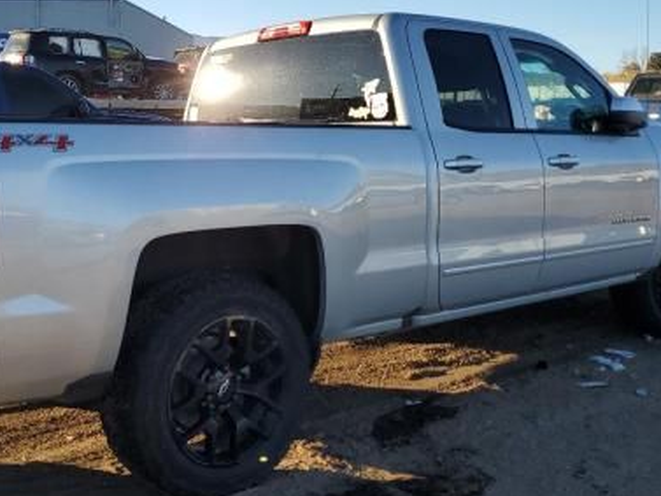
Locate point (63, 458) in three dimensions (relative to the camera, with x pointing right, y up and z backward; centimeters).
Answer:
(-121, -96, -377)

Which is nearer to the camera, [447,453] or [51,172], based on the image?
[51,172]

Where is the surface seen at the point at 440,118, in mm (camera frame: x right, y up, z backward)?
(539, 640, -4311)

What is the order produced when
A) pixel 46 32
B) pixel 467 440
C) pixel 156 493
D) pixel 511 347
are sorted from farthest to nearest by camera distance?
1. pixel 46 32
2. pixel 511 347
3. pixel 467 440
4. pixel 156 493

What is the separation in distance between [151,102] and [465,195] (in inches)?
573

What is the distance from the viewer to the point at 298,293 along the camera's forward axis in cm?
386

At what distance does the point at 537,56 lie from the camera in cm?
521

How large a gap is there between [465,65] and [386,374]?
182 centimetres

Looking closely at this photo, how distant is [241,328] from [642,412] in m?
2.40

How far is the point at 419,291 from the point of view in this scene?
4155 millimetres

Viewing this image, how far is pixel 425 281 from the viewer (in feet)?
13.6

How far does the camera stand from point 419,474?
12.3ft

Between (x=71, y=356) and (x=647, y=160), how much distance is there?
13.3 ft

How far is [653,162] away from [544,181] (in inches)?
48.0

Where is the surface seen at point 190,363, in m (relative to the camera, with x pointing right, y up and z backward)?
(-0.55, -0.45, -3.29)

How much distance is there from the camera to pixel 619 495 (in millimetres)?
3688

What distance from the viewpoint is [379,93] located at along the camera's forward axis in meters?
4.36

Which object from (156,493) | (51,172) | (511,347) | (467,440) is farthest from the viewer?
(511,347)

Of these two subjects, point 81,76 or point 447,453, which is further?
point 81,76

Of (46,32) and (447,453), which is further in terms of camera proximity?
(46,32)

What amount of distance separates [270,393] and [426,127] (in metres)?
1.54

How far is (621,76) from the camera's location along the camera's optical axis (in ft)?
166

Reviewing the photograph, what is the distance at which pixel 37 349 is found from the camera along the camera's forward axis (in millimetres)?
2787
